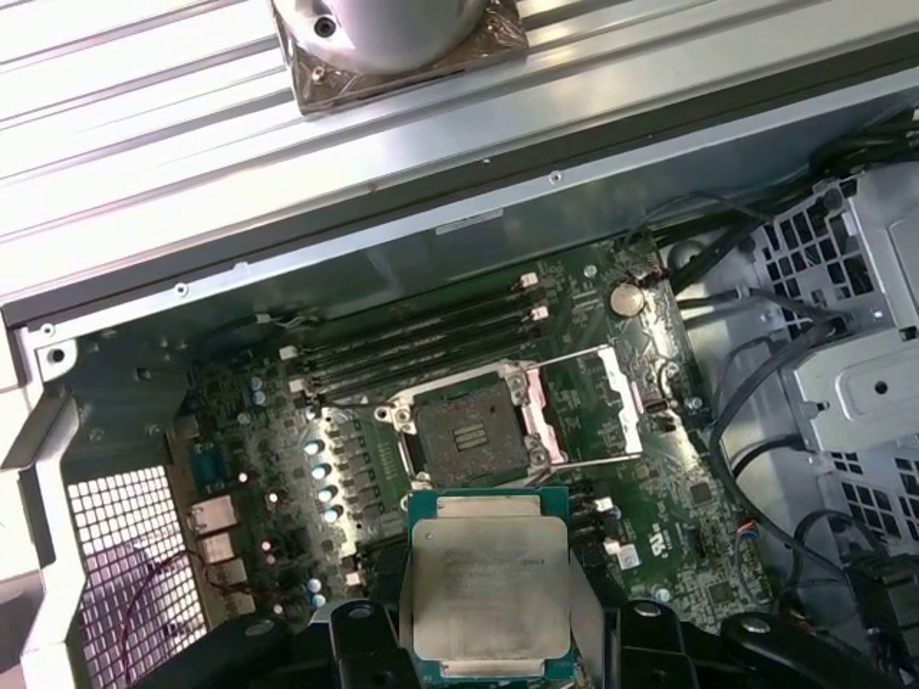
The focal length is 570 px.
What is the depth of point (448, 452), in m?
0.34
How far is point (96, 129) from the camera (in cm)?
38.0
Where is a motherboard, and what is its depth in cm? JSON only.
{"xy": [543, 372], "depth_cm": 34.3}
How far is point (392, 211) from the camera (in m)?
0.20
